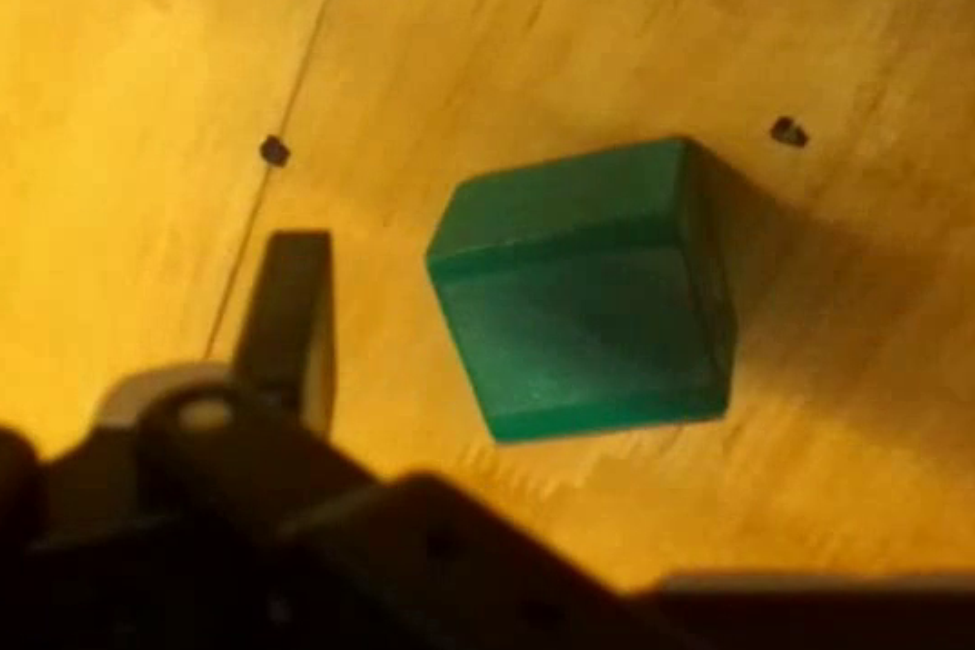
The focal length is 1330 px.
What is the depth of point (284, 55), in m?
0.229
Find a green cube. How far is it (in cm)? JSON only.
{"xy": [572, 260], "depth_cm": 19.5}
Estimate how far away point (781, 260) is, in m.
0.225
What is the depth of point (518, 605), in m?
0.085
